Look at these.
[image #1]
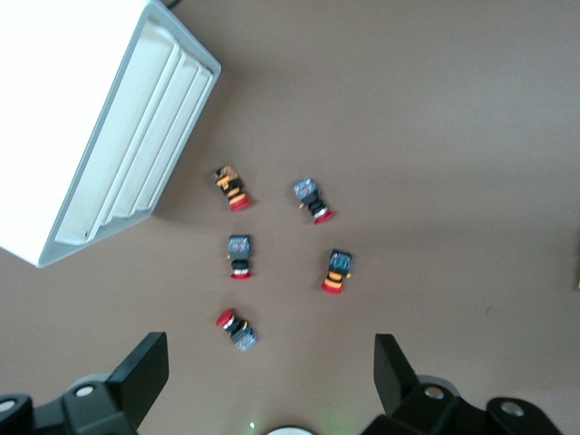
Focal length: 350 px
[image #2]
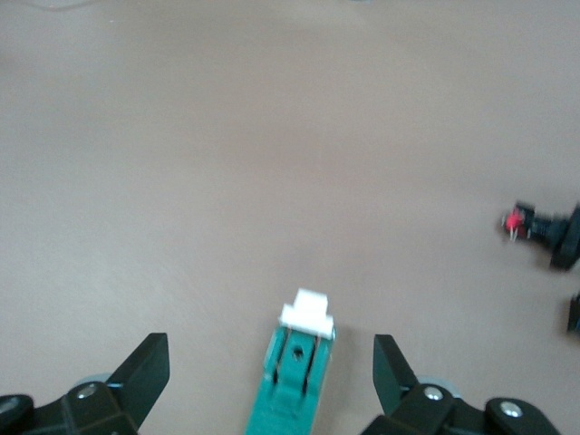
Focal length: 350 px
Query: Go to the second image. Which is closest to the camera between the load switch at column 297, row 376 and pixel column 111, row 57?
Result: The load switch at column 297, row 376
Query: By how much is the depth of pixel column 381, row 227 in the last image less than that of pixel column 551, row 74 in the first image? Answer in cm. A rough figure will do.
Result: 23 cm
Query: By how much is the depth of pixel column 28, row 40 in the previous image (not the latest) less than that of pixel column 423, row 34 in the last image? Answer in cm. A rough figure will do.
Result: 17 cm
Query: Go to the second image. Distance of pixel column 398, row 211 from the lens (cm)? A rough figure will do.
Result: Approx. 35 cm
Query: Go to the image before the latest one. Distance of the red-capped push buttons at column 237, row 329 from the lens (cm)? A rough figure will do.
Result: Approx. 66 cm
